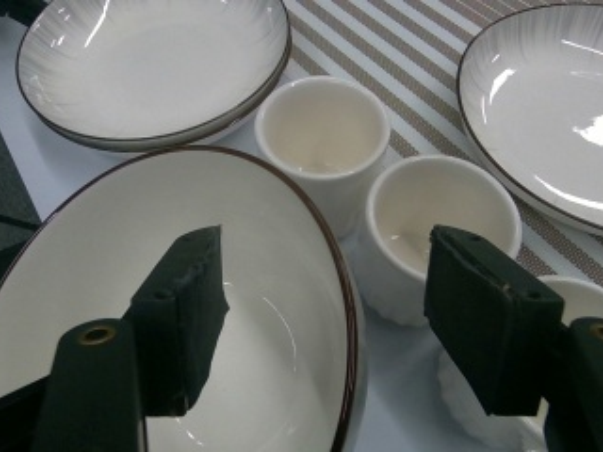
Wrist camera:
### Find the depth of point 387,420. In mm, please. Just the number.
197

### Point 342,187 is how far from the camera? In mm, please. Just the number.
185

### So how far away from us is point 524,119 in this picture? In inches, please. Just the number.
10.8

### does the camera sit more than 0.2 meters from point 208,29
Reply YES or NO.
YES.

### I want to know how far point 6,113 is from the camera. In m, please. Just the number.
0.291

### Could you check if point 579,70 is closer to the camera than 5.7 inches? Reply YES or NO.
NO.

